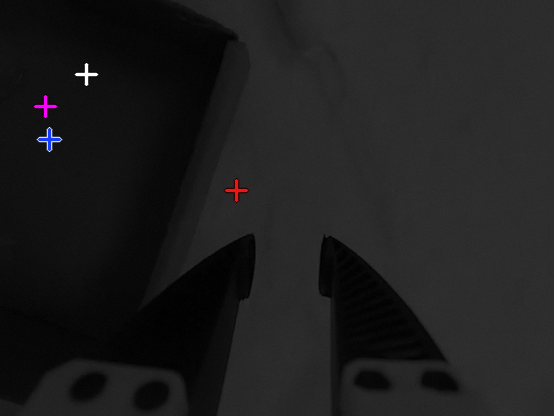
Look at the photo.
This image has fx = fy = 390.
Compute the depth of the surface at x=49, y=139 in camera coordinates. 184 mm
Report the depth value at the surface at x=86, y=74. 180 mm
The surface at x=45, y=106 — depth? 181 mm
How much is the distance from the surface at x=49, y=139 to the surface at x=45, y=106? 15 mm
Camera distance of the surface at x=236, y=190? 191 mm
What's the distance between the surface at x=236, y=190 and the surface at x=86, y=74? 87 mm
